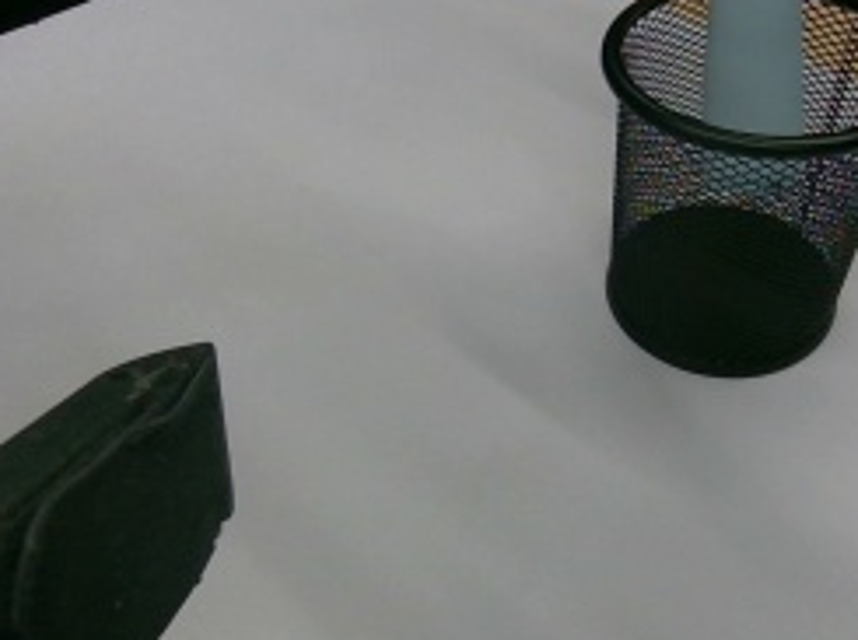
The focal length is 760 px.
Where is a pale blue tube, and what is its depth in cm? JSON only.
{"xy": [754, 61], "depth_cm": 22.1}
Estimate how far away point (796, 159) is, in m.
0.19
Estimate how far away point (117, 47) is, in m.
0.42
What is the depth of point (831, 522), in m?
0.22
